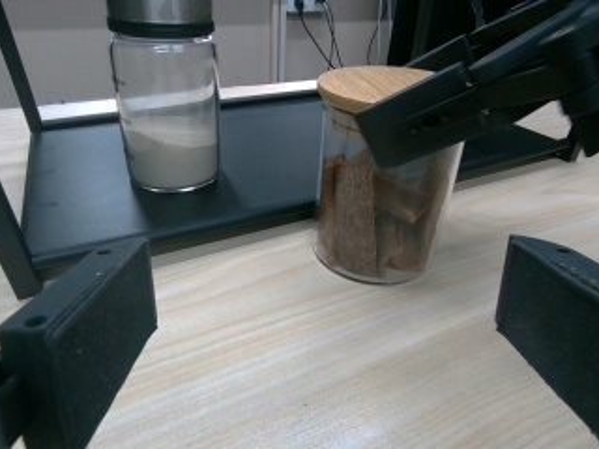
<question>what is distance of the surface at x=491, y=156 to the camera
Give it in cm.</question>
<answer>29.6 cm</answer>
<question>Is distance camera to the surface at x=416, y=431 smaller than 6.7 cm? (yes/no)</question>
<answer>no</answer>
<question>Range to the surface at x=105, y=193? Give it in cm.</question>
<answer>24.2 cm</answer>
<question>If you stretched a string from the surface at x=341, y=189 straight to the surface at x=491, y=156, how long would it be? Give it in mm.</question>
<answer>170 mm</answer>
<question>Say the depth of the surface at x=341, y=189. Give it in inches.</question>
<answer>7.1 in</answer>
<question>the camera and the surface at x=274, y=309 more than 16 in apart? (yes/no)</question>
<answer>no</answer>
